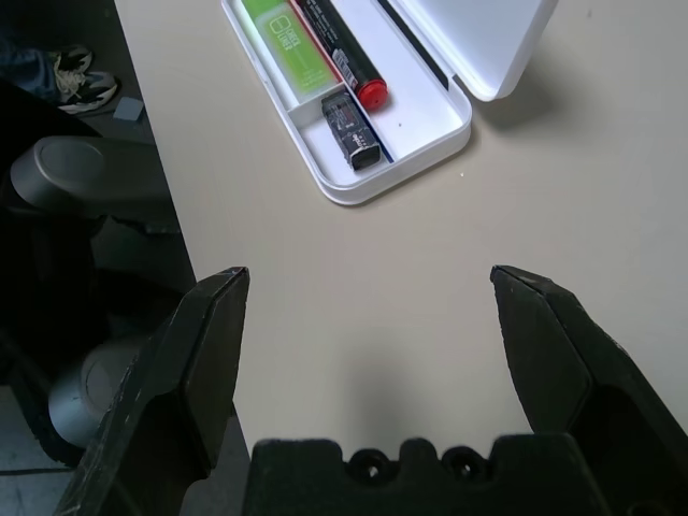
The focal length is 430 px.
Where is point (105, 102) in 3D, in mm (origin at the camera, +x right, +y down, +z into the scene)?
(-736, -500, 1343)

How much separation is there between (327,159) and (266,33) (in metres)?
0.094

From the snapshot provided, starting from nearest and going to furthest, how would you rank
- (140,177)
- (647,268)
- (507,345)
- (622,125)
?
(507,345), (647,268), (622,125), (140,177)

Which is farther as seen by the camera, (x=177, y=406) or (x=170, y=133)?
(x=170, y=133)

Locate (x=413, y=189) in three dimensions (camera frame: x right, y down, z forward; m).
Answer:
(0.039, -0.035, 0.216)

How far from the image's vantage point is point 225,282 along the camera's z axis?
10.9cm

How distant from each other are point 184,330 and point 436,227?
14.5cm

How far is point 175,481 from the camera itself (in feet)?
0.266

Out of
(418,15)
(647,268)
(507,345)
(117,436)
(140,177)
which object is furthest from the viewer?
(140,177)

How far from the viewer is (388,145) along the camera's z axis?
0.739 ft

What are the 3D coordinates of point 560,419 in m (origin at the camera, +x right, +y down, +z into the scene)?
(0.045, 0.032, 0.085)

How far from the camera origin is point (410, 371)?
185mm

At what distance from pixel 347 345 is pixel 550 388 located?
0.372 feet

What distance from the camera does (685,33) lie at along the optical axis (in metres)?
0.214

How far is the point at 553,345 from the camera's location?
0.290ft

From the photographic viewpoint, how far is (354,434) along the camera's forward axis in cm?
18.0

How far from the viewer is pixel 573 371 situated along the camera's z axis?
0.264 feet

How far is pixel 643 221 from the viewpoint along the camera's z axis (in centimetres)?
18.6

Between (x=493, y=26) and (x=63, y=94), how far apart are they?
5.031 ft

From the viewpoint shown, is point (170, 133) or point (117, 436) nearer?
point (117, 436)

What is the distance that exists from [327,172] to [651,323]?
16.2cm

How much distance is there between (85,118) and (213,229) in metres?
1.389

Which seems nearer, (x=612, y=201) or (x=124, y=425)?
(x=124, y=425)
